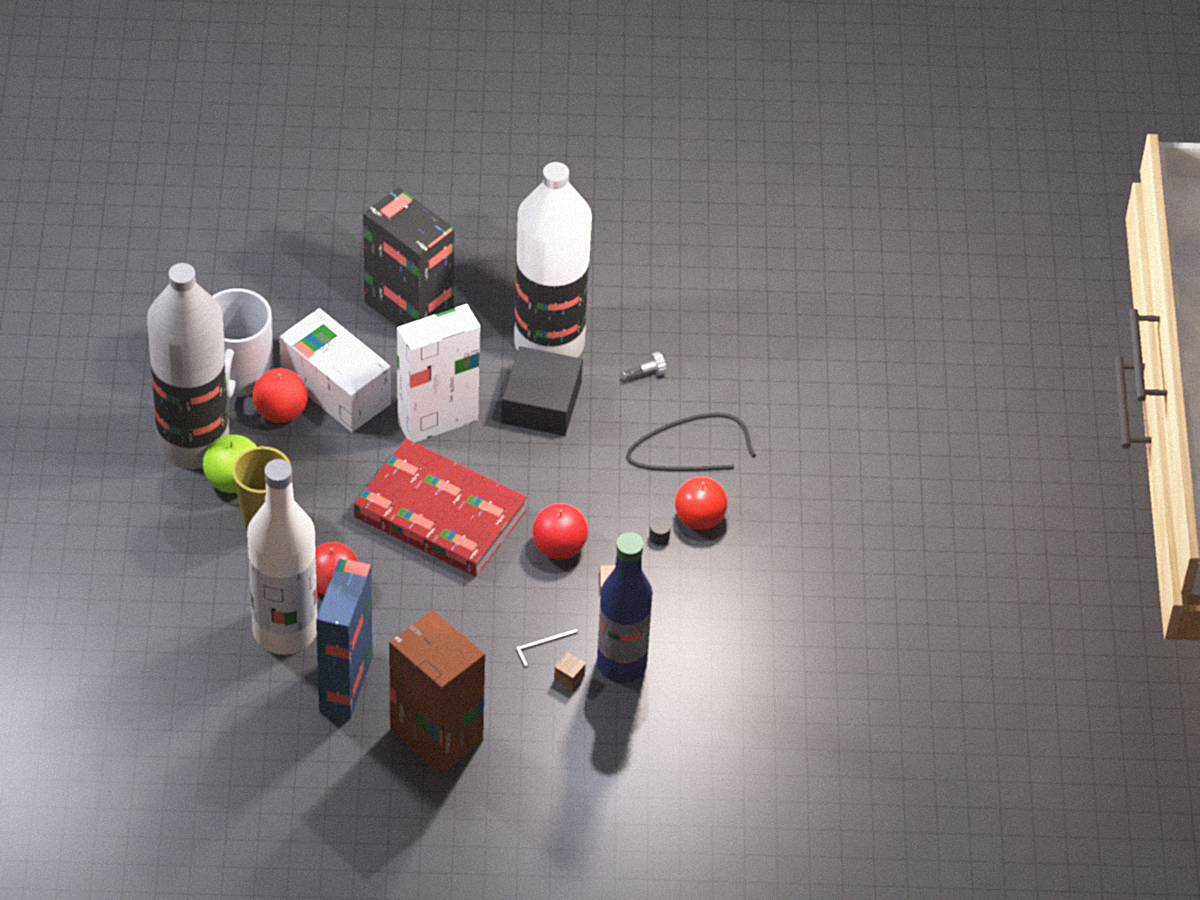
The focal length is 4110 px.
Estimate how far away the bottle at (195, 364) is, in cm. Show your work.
Physical span ≈ 8.7 cm
Edge pixels: (151, 368), (224, 363)
Apparent span = √((224 - 151)² + (368 - 363)²) = 73 px
Depth = focal length · physical span / apparent span = 4110 · 8.7 / 73 = 489.8 cm
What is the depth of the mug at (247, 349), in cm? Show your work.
Physical span ≈ 12.4 cm
Edge pixels: (239, 289), (253, 389)
Apparent span = √((253 - 239)² + (389 - 289)²) = 101 px
Depth = focal length · physical span / apparent span = 4110 · 12.4 / 101 = 504.6 cm
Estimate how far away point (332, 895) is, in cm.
461.4
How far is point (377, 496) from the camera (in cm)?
493.5
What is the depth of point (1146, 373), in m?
4.83
